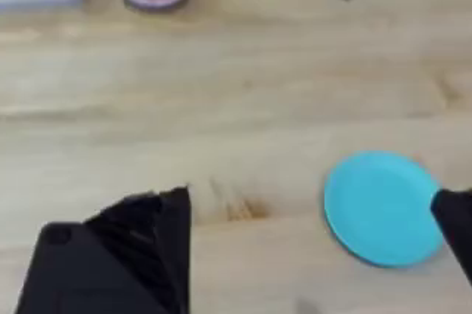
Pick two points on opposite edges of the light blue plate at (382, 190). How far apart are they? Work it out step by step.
True size: about 11.2 cm
Opposite edges: (384, 152), (384, 266)
Size in the image = 266 - 152 = 114 px
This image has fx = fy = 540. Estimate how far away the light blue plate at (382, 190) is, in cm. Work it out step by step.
Depth = focal length * true size / size in the image = 540 * 11.2 / 114 = 53.1 cm
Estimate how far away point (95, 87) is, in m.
0.55
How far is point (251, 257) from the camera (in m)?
0.48
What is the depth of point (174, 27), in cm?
58.9
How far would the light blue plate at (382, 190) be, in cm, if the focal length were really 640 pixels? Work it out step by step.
Depth = focal length * true size / size in the image = 640 * 11.2 / 114 = 62.9 cm
